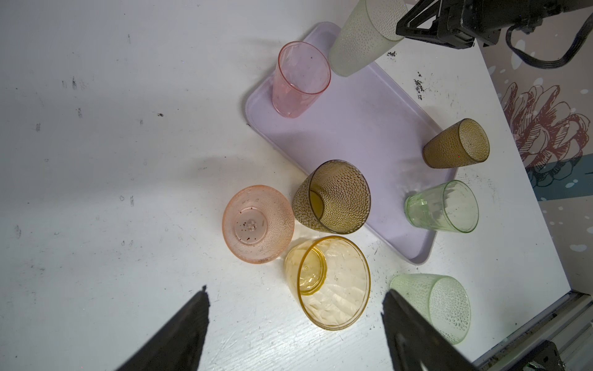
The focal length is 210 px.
Which side edge of the image, left or right, would the dimpled translucent brown tumbler at (460,147) reach first if pushed sideways along the shortest route out?
[A] right [B] left
Answer: [A]
If the taller frosted tumbler at (367,37) were mistakenly moved to exactly where the dimpled translucent brown tumbler at (460,147) is, would it shift to the left or right?
[A] left [B] right
Answer: [B]
Ranking the objects by how close they appear to the image's bottom edge, closest first, does the taller frosted tumbler at (367,37) rank above the dimpled translucent brown tumbler at (460,147)?
[A] yes [B] no
Answer: [B]
